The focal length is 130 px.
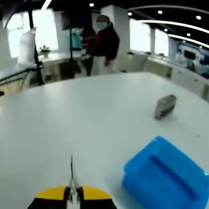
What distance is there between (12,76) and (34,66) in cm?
14.0

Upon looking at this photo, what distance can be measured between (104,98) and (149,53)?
5.819 metres

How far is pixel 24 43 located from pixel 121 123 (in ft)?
2.571

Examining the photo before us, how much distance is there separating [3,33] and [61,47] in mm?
2108

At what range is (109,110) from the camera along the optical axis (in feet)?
1.411

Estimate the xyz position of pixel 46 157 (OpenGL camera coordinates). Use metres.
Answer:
(-0.120, -0.113, -0.229)

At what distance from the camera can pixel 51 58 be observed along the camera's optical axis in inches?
84.77

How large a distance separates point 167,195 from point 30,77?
2207mm

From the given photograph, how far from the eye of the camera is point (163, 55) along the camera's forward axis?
484.9 centimetres

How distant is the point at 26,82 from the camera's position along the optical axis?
1775 mm

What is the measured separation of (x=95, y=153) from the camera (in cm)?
25.7

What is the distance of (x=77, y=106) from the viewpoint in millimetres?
437

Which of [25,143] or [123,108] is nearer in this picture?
[25,143]

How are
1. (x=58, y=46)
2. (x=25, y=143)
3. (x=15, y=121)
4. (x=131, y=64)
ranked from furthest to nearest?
(x=58, y=46)
(x=131, y=64)
(x=15, y=121)
(x=25, y=143)

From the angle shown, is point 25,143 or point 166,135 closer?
point 25,143

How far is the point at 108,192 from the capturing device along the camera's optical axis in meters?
0.178

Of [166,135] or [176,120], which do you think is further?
[176,120]

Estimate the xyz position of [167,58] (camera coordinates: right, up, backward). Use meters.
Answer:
(2.943, 2.102, -4.861)

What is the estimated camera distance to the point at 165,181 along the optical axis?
199 mm

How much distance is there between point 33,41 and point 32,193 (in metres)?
0.710

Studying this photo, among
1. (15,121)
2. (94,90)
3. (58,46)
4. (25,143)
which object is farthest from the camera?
(58,46)

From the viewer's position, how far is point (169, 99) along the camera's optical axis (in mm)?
403

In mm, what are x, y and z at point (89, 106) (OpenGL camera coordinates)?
(-54, -5, -445)
